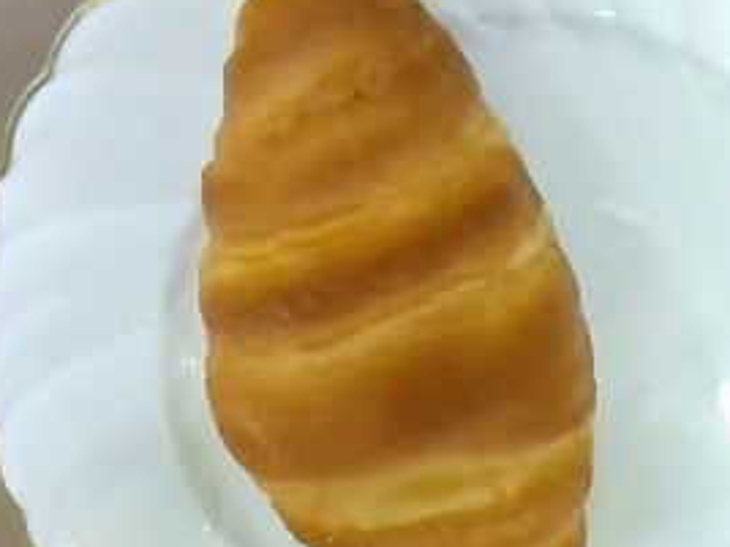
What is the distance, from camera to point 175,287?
7.40 inches

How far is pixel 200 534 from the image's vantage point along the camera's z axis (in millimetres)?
205

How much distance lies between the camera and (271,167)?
15.5 centimetres

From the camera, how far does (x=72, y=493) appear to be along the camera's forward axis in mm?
201

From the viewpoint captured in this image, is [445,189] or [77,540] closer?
[445,189]

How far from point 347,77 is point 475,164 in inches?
0.96

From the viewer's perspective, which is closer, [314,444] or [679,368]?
[314,444]

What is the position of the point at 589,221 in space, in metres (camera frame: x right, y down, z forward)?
(0.042, -0.010, 0.185)

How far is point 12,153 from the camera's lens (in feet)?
0.58

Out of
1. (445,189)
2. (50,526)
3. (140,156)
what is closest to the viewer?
(445,189)

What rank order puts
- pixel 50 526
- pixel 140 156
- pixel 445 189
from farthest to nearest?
1. pixel 50 526
2. pixel 140 156
3. pixel 445 189

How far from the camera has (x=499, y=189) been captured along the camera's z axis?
15.5 cm

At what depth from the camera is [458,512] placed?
0.519 ft

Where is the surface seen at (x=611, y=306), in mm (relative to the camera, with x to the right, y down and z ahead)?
(48, 6, 190)

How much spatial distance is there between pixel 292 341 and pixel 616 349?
0.238 ft

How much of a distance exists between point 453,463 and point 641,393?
2.35 inches

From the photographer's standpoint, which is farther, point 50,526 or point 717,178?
point 50,526

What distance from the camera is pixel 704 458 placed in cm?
20.0

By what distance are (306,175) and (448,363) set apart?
3.6 cm

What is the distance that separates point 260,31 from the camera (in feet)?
0.50

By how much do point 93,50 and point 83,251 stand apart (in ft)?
0.13

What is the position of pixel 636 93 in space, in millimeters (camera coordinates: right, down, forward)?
(49, -34, 176)

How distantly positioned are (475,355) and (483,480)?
0.070 feet
